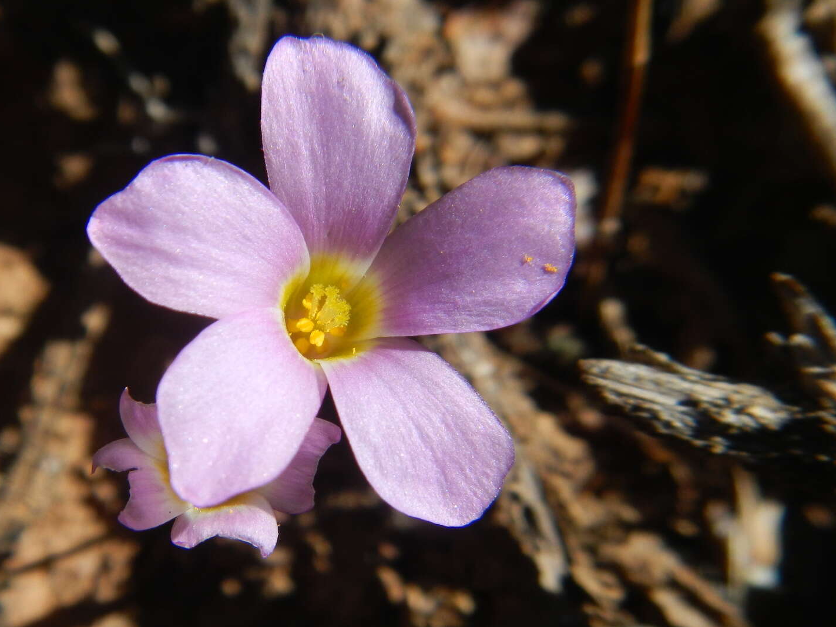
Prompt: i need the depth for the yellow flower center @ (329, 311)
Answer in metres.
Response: 0.044 metres.

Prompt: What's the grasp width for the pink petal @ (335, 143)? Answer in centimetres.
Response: 0.7 centimetres.

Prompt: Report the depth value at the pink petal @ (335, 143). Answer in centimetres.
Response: 3.8 centimetres.

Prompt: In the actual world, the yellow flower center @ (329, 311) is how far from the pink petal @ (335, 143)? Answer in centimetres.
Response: 0.9 centimetres.

